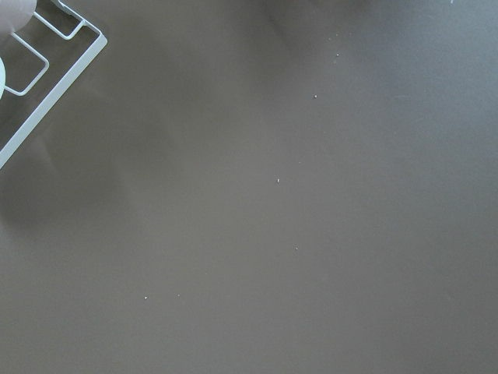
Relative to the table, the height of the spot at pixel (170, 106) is 0.0cm.
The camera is 33.5cm above the table.
